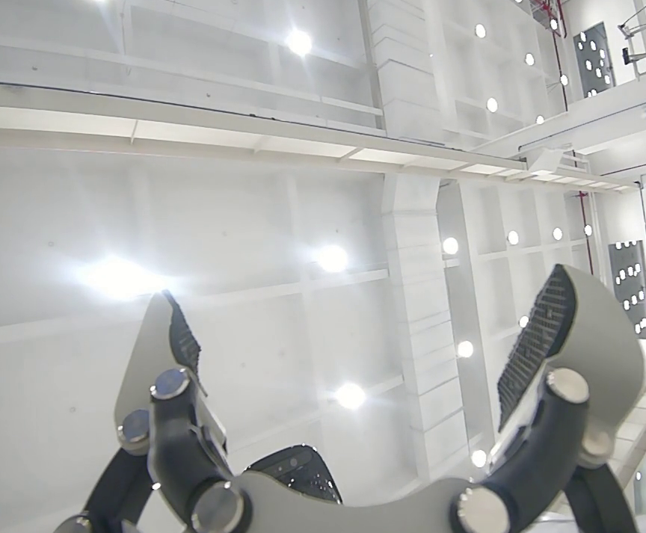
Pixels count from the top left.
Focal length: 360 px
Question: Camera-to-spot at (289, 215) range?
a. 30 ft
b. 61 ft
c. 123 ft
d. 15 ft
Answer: d

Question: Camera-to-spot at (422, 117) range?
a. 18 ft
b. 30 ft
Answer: a

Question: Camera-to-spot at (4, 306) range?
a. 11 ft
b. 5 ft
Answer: a

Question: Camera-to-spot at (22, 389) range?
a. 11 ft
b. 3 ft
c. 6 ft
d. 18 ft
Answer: a

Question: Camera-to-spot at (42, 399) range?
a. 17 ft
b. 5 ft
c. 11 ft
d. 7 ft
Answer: c

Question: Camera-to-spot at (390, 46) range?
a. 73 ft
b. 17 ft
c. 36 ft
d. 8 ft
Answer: b

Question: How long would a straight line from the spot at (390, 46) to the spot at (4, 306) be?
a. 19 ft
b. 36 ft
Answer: a

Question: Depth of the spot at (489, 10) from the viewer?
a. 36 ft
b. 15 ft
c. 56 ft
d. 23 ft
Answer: d

